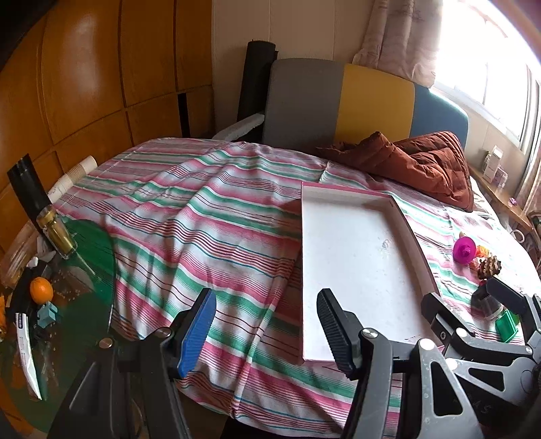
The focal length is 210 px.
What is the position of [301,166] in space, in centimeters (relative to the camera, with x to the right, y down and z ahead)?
(8.5, -16.6, 47.3)

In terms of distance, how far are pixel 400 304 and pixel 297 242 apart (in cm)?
17.1

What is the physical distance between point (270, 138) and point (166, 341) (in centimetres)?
111.4

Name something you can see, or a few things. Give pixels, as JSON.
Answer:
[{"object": "orange fruit", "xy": [41, 290]}, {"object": "green glass side table", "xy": [98, 257]}]

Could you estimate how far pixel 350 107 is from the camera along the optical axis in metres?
0.796

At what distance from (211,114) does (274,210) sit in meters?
1.295

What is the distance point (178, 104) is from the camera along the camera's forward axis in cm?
94.4

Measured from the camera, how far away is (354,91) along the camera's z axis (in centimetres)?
75.0

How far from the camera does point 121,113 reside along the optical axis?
0.627 metres

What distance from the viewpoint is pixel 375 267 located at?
0.857ft

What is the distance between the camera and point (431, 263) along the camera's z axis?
10.45 inches

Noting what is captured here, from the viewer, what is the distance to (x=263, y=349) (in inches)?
7.30

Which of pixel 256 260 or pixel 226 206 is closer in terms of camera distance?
pixel 256 260

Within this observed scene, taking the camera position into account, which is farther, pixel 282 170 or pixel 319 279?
pixel 282 170

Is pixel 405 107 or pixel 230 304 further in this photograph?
pixel 405 107

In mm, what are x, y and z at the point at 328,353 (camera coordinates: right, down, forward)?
(63, 119, 181)

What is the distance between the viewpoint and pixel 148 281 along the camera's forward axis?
237 mm

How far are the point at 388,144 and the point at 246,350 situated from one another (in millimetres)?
506
